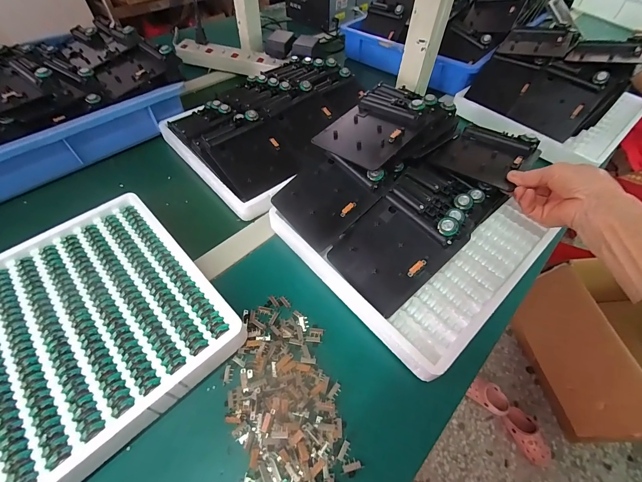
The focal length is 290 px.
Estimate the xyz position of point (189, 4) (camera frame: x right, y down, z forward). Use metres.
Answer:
(-0.789, -1.416, 1.741)

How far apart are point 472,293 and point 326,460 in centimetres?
24.8

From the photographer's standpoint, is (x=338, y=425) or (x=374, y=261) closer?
(x=338, y=425)

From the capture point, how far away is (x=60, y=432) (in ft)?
0.81

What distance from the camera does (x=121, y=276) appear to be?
0.34 metres

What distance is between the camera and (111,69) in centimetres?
51.9

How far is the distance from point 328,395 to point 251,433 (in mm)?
80

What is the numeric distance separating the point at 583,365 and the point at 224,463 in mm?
990

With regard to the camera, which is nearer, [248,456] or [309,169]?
[248,456]

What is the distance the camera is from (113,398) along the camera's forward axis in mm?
263

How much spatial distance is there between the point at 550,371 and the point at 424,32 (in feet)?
3.34

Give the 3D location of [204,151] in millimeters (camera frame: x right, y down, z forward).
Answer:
(-177, -137, 444)

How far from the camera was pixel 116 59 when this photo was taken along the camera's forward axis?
1.726ft

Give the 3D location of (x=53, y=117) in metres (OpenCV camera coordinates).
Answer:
(-0.405, -0.186, 0.440)

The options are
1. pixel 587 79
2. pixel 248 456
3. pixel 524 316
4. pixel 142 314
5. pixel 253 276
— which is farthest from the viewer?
pixel 524 316

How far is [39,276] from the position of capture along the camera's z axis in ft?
1.14

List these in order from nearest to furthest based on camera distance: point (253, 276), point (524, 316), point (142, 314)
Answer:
1. point (142, 314)
2. point (253, 276)
3. point (524, 316)

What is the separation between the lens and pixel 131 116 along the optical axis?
1.619 ft

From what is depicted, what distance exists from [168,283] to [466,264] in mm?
372

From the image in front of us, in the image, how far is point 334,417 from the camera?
0.932ft

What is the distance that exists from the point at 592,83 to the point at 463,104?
20.1 cm

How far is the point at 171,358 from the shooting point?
28.4 centimetres

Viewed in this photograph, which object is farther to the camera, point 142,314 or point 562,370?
point 562,370
